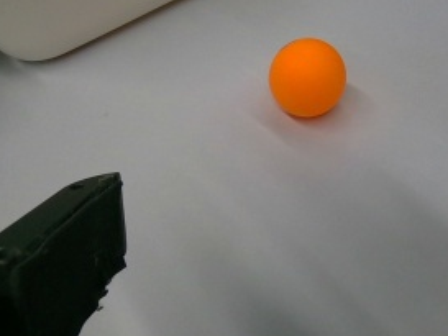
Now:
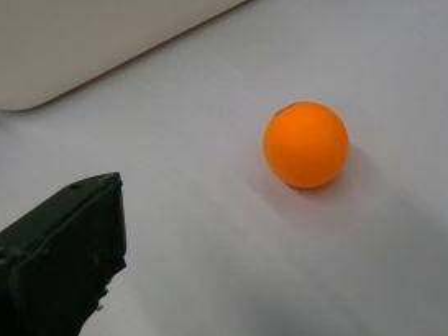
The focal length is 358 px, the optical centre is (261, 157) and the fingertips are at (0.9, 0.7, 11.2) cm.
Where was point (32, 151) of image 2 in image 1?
[54, 97]
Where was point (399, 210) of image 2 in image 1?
[393, 145]
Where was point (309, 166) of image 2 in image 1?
[309, 97]
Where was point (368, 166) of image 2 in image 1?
[364, 101]
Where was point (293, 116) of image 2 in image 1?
[296, 50]
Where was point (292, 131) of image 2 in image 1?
[295, 65]
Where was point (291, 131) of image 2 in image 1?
[293, 65]
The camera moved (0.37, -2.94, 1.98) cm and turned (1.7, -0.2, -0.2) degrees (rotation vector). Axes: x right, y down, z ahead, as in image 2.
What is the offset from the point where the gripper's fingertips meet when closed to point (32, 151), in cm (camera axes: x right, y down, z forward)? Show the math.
Match in image 1: (54, 97)
Lens distortion: small
Corrected for the turn = (54, 97) rotated by (-1.7, 0.2, 0.2) degrees = (57, 107)
Shift in y = 107 - 151 = -44 px
Pixels from centre = 107 - 157 = -50 px
Depth = (focal length * move down - pixels from centre * move ahead) / shift = (358 * (-2.94) - (-50) * 1.98) / (-44) = (-1052.52 - (-99)) / (-44) = -953.52 / (-44) = 21.7 cm
Right of the camera ≈ -14.1 cm
Down from the camera ≈ -0.3 cm
From the fingertips = (right, down, depth) - fingertips = (-14.1, -0.3, 21.7) - (0.9, 0.7, 11.2) = (-15.0, -1.0, 10.5) cm
Would closing now pinch that exact spot? no
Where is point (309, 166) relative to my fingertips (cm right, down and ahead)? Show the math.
Match in image 1: (309, 97)
Lens distortion: small
Corrected for the turn = (309, 97) rotated by (-1.7, 0.2, 0.2) degrees = (310, 108)
Shift in y = 108 - 166 = -58 px
Pixels from centre = 108 - 157 = -49 px
Depth = (focal length * move down - pixels from centre * move ahead) / shift = (358 * (-2.94) - (-49) * 1.98) / (-58) = (-1052.52 - (-97.02)) / (-58) = -955.5 / (-58) = 16.5 cm
Right of the camera = (x - centre x) * depth / focal length = (309 - 261) * 16.5 / 358 = 2.2 cm
Down from the camera = (y - centre y) * depth / focal length = (166 - 157) * 16.5 / 358 = 0.4 cm
From the fingertips = (right, down, depth) - fingertips = (2.2, 0.4, 16.5) - (0.9, 0.7, 11.2) = (1.3, -0.3, 5.3) cm
Would closing now pinch that exact spot? no
